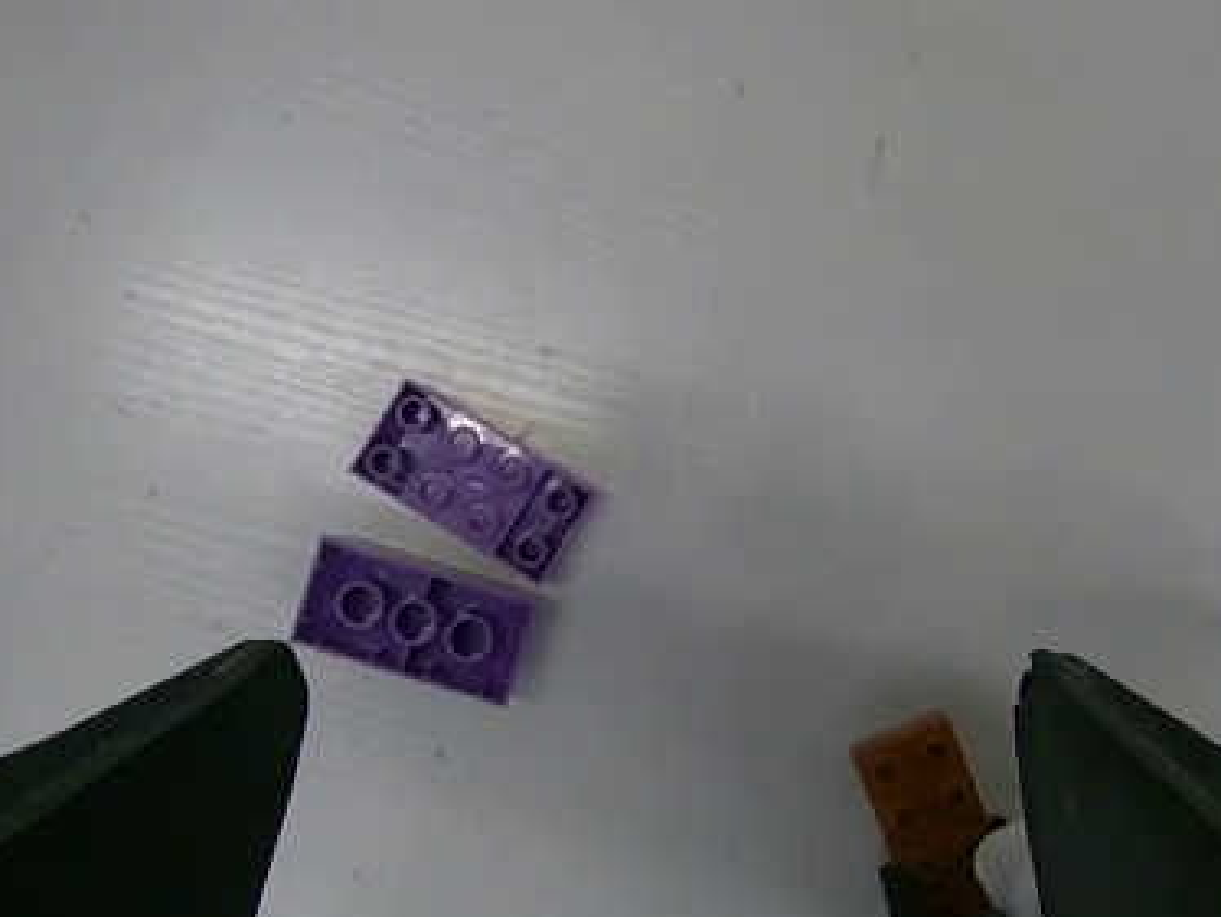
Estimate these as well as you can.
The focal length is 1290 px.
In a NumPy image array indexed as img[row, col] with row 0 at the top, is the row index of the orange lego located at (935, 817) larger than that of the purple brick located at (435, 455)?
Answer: Yes.
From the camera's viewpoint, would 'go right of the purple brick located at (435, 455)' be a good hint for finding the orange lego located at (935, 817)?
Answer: Yes.
